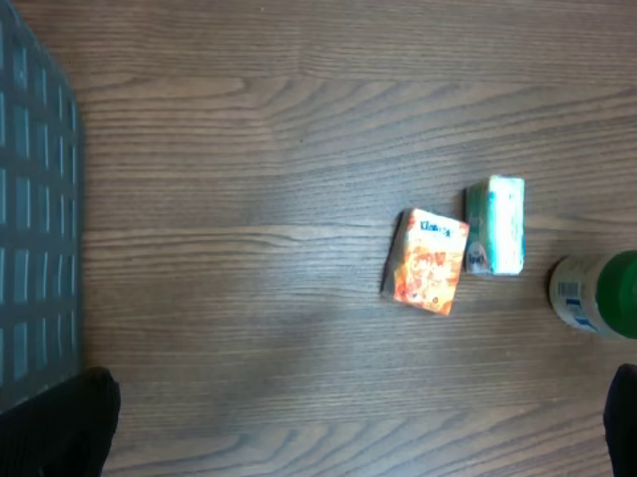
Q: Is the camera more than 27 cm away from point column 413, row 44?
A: yep
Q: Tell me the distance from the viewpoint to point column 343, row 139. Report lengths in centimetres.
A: about 36.0 cm
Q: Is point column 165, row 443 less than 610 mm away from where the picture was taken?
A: yep
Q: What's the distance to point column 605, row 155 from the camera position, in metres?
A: about 0.379 m
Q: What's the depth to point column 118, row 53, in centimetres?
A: about 35.1 cm
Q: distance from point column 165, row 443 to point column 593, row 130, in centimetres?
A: about 45.2 cm
